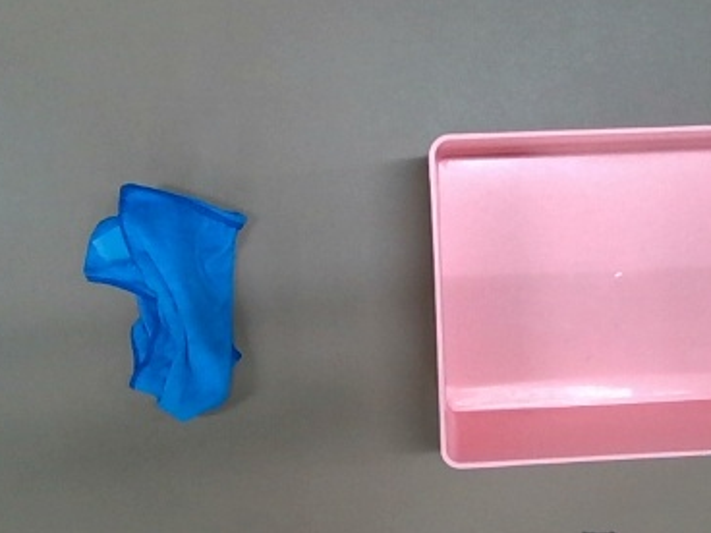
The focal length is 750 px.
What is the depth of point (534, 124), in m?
0.607
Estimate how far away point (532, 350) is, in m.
0.628
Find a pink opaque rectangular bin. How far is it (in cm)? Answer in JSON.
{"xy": [657, 292], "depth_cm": 62.2}
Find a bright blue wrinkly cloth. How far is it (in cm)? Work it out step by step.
Location: (167, 246)
Edge pixels: (159, 403), (165, 191)
Size in the image = √((165 - 159)² + (403 - 191)²) = 212 px
True size ≈ 17.2 cm
Depth = focal length × true size / size in the image = 750 × 17.2 / 212 = 60.8 cm
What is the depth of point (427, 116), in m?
0.605
